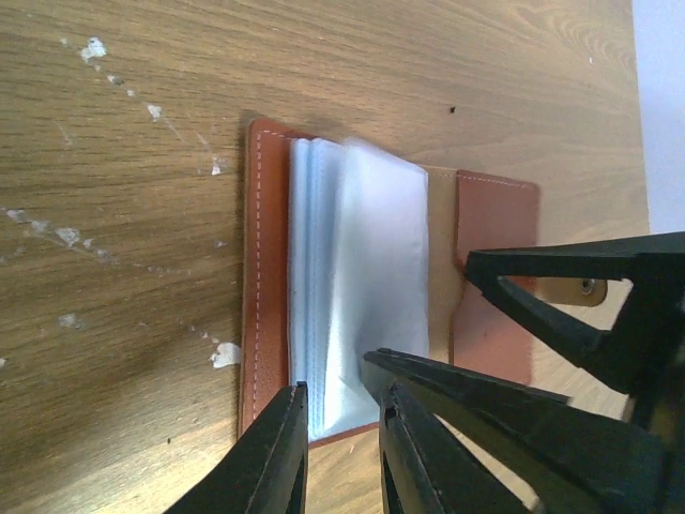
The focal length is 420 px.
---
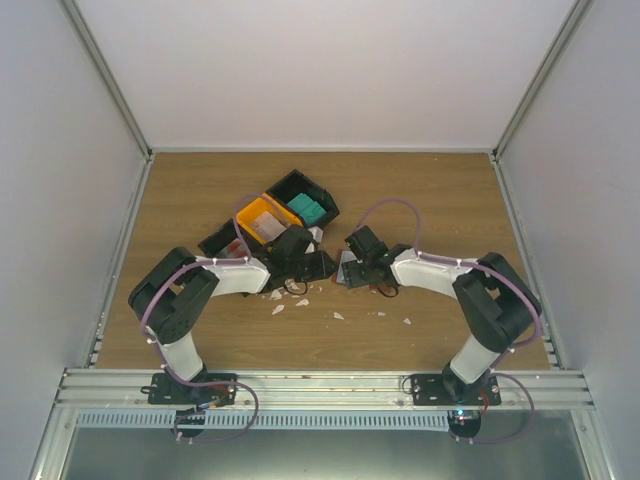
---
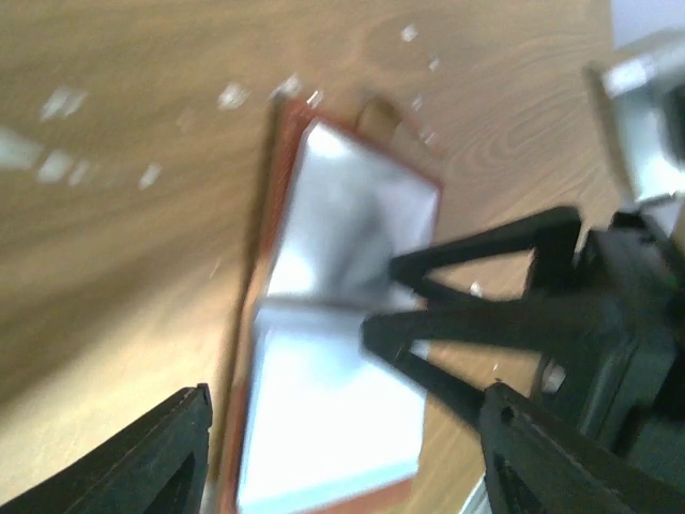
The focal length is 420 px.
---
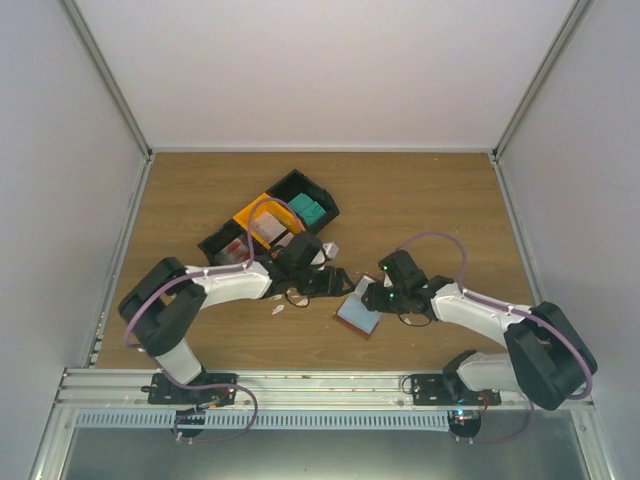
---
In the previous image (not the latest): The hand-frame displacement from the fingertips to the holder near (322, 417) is 8mm left, 50mm down and 46mm forward.
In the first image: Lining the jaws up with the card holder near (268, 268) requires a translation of 23mm left and 14mm up.
